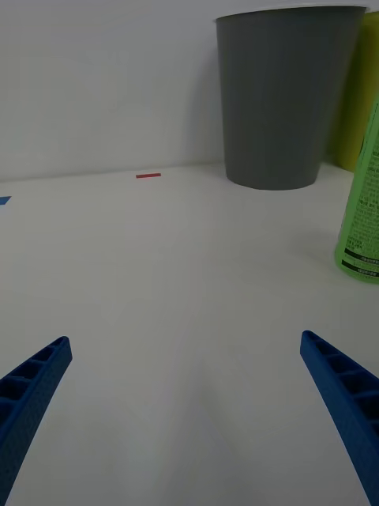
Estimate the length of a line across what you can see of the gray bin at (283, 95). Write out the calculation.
Physical size ≈ 23.3 cm
Edges: (290, 8), (301, 187)
Size in the image = √((301 - 290)² + (187 - 8)²) = 179 px
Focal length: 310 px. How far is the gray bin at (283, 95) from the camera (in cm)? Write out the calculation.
Distance from the camera = focal length × physical size / size in the image = 310 × 23.3 / 179 = 40.4 cm
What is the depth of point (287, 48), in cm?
37.5
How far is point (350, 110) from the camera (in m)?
0.52
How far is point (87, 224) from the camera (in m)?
0.41
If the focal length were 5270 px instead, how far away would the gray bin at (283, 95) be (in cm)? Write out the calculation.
Distance from the camera = focal length × physical size / size in the image = 5270 × 23.3 / 179 = 686.0 cm
